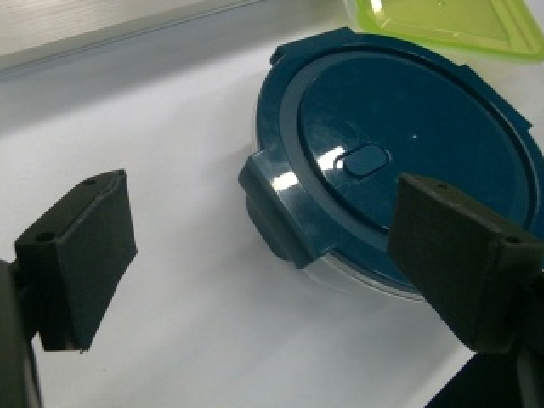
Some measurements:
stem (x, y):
stem not visible
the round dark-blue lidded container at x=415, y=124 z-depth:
185 mm
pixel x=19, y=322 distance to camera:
56 mm
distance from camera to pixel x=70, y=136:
207 mm
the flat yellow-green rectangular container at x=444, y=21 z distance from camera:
281 mm
